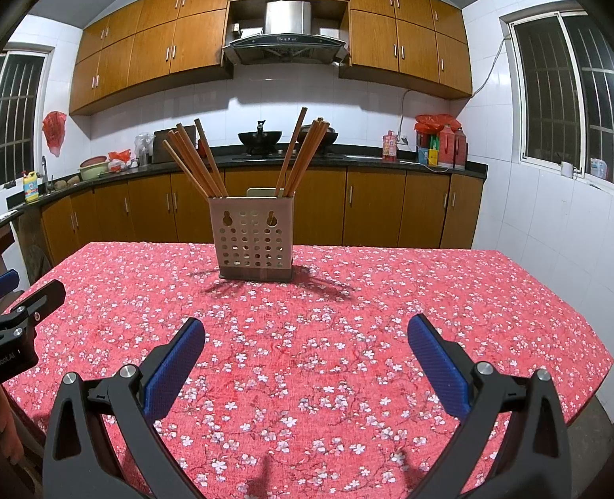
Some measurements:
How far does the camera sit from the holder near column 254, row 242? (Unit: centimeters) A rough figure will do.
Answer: 38 centimeters
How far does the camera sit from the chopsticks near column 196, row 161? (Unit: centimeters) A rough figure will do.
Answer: 30 centimeters
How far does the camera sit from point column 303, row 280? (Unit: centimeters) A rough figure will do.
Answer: 41 centimeters
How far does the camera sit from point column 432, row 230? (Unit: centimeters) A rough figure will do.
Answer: 167 centimeters
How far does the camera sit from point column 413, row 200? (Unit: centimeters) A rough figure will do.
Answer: 156 centimeters
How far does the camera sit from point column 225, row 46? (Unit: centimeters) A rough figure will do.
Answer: 119 centimeters
